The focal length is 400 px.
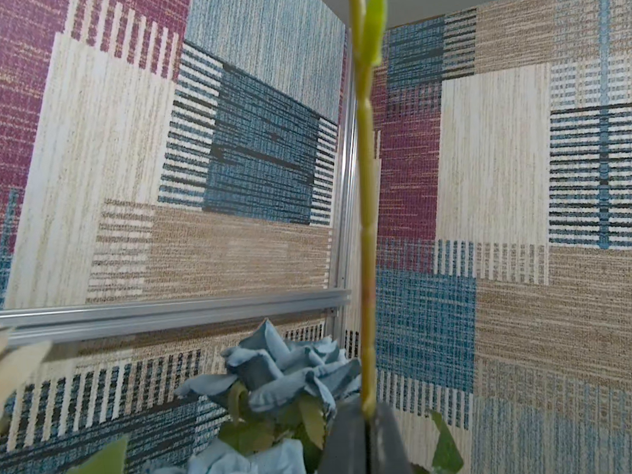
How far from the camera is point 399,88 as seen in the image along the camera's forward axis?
32.13 inches

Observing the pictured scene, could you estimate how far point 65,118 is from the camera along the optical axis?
459 millimetres

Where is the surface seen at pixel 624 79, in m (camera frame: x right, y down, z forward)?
(0.494, -0.235, 0.558)

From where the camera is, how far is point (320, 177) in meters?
0.826

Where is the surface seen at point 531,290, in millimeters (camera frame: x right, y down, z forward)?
(368, 84, 645)

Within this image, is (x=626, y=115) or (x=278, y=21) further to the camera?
(x=278, y=21)

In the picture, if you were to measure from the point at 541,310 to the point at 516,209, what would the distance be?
0.539 ft

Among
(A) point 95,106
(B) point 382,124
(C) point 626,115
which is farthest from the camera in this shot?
(B) point 382,124

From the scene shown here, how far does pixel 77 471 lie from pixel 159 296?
456 millimetres

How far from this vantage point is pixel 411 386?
781mm

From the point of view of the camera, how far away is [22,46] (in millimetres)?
420

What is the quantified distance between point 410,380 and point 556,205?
411mm

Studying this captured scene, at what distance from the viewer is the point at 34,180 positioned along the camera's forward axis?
448 mm

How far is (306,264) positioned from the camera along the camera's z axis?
0.815 m

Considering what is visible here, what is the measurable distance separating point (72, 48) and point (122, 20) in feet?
0.229

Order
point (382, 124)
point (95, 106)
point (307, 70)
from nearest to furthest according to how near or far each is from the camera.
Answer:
1. point (95, 106)
2. point (307, 70)
3. point (382, 124)

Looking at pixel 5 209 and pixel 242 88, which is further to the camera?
pixel 242 88

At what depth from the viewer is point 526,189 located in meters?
0.651

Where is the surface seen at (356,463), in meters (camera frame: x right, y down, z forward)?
(0.008, 0.039, 0.077)

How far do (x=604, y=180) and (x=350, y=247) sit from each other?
19.41 inches

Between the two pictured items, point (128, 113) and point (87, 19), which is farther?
point (128, 113)

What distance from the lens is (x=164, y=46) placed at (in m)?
0.532

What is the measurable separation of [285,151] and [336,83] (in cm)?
21.9
